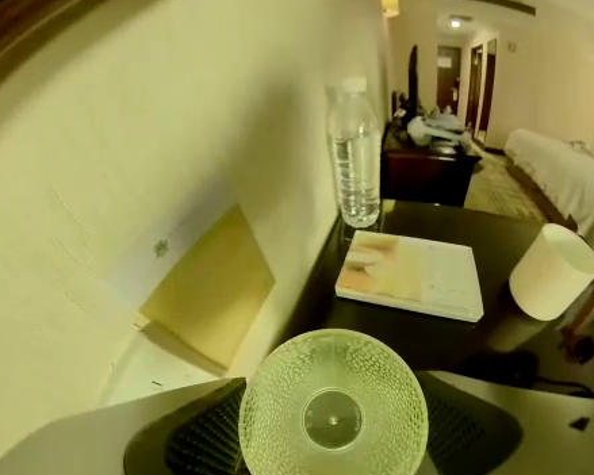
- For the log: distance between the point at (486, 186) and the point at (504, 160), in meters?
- 1.311 m
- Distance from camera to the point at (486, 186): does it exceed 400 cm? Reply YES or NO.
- NO
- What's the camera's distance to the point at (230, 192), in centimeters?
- 15.3 cm
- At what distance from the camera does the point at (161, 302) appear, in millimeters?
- 104 mm
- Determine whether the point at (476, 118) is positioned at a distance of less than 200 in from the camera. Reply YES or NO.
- YES
